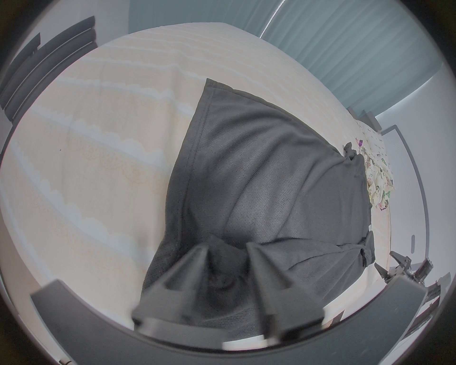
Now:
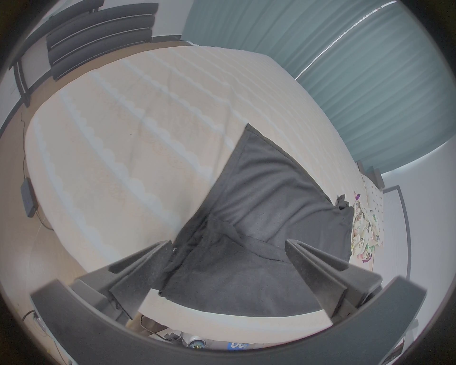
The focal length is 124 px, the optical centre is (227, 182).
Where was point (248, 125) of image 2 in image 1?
[208, 80]
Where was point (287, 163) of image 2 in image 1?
[277, 115]
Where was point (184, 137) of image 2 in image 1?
[119, 123]
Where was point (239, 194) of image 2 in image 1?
[217, 175]
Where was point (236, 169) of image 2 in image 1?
[203, 139]
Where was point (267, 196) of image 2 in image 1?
[262, 165]
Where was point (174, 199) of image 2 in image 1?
[118, 215]
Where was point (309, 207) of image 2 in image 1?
[320, 165]
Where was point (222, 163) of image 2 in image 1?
[180, 138]
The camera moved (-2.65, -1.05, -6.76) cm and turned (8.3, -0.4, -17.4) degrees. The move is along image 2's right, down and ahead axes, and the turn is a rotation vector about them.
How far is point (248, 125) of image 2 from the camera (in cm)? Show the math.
Match in image 1: (208, 80)
Lens distortion: too large to triangulate
Depth by eye ≈ 24.1 cm
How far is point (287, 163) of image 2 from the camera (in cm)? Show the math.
Match in image 1: (277, 115)
Lens distortion: too large to triangulate
Depth by eye ≈ 25.7 cm
